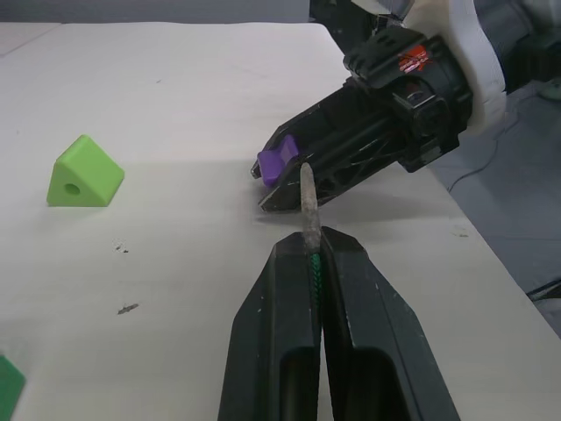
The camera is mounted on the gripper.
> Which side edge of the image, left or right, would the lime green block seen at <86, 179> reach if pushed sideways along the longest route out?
right
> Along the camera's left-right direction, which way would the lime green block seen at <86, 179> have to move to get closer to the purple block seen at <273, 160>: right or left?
right
